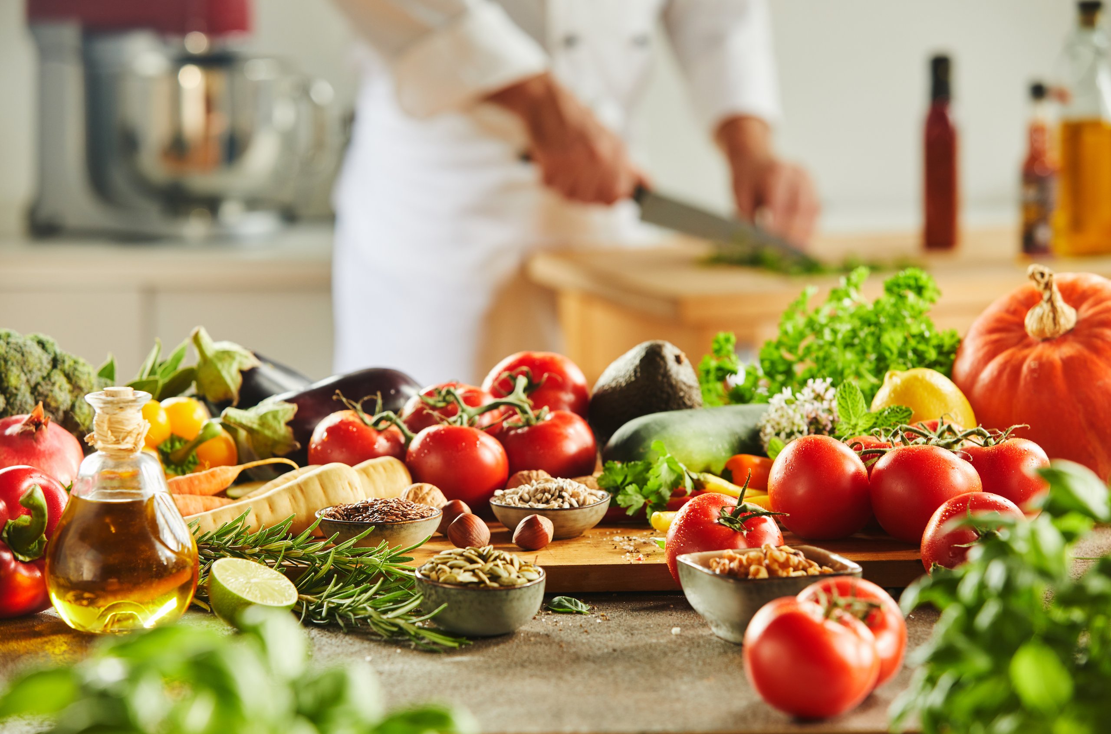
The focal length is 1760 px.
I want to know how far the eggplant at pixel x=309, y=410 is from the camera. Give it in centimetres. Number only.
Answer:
130
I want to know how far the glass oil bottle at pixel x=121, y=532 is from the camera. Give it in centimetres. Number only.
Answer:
99
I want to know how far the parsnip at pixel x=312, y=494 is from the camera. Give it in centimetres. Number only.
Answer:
114
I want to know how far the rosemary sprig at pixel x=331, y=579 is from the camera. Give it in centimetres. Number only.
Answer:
106
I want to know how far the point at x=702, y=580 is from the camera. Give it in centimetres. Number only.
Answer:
98
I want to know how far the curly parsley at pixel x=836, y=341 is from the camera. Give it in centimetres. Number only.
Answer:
134
